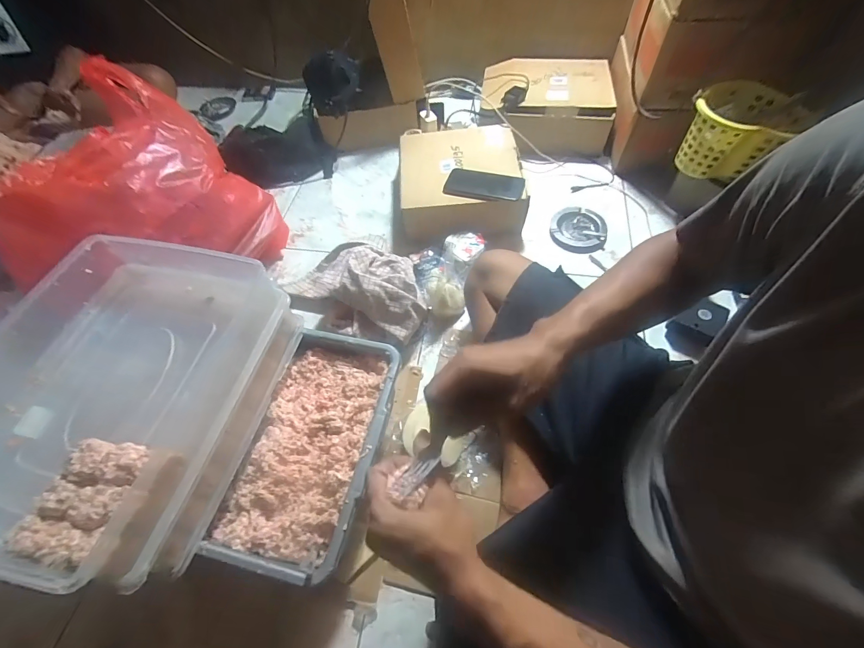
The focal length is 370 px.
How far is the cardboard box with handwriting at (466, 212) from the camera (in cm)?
82.5
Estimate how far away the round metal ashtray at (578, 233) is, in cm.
80.0
